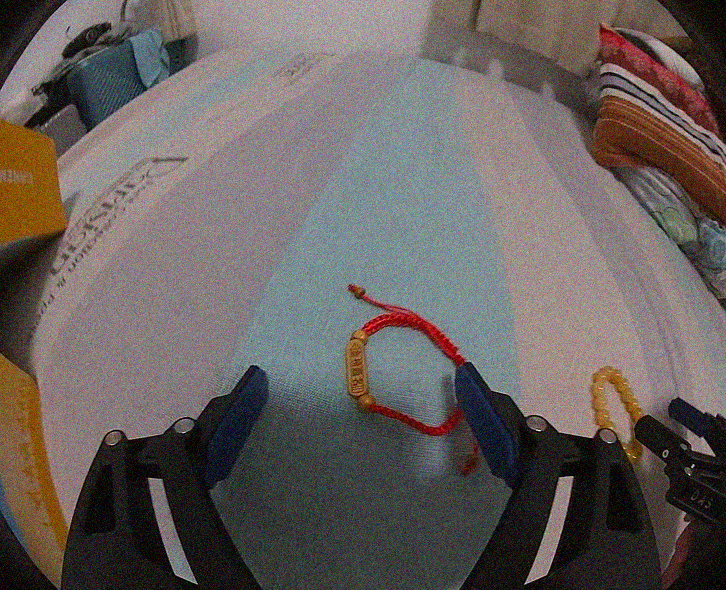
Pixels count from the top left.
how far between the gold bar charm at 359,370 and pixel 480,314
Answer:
80mm.
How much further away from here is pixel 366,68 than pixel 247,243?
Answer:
317mm.
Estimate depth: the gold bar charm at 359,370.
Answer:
126mm.
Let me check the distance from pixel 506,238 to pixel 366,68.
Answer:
575mm.
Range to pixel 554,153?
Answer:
358mm.
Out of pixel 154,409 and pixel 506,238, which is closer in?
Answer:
Pixel 154,409.
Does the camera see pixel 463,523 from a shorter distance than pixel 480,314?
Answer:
Yes.
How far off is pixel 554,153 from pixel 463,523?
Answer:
537mm.
